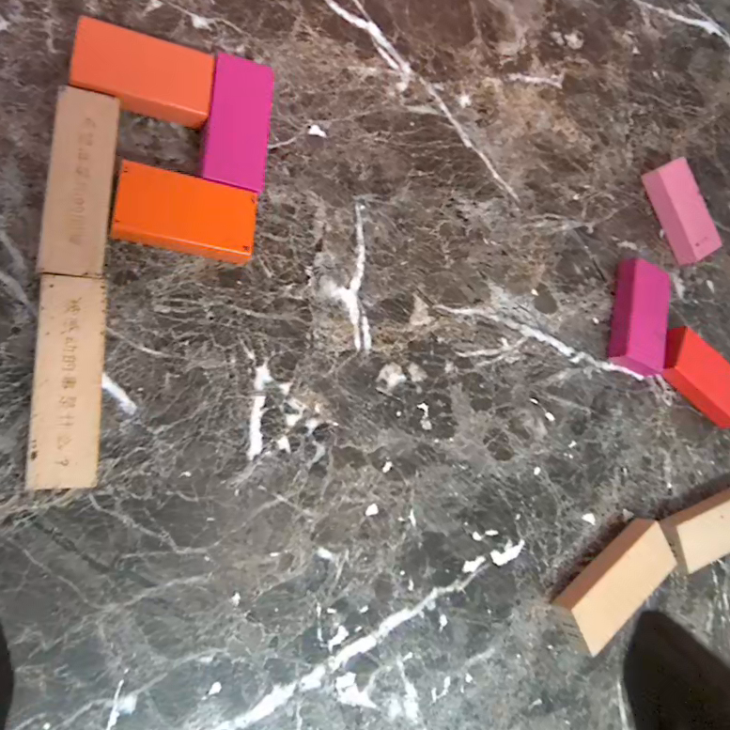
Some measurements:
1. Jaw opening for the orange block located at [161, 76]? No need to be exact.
approximately 3 cm
